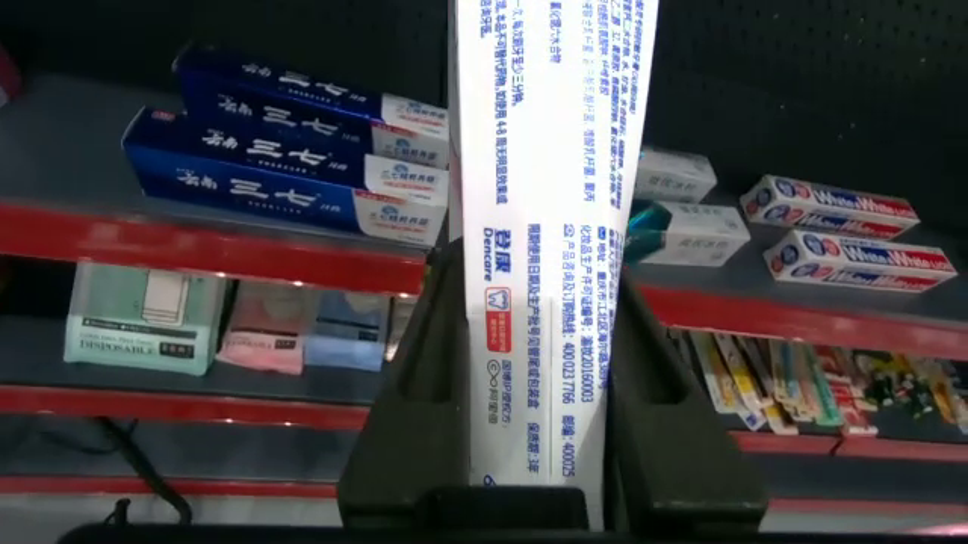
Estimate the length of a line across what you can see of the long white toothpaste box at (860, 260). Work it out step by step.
Actual size ≈ 5.0 cm
Edge pixels: (858, 286), (862, 239)
Size in the image = √((862 − 858)² + (286 − 239)²) = 47 px
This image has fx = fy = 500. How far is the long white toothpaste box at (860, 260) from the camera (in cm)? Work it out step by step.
Distance from the camera = focal length × actual size ÷ size in the image = 500 × 5.0 ÷ 47 = 53.2 cm
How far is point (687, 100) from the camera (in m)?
0.65
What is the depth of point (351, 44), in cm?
57.0
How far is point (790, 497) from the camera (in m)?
1.20
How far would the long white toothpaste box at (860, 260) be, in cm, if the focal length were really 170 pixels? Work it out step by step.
Distance from the camera = focal length × actual size ÷ size in the image = 170 × 5.0 ÷ 47 = 18.1 cm
